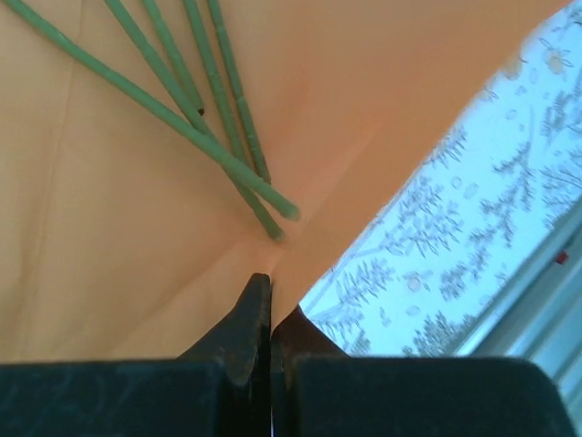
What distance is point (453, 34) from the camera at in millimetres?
About 244 mm from the camera.
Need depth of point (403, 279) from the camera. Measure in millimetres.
Looks like 232 mm.
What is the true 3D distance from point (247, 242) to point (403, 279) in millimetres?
They're about 91 mm apart.
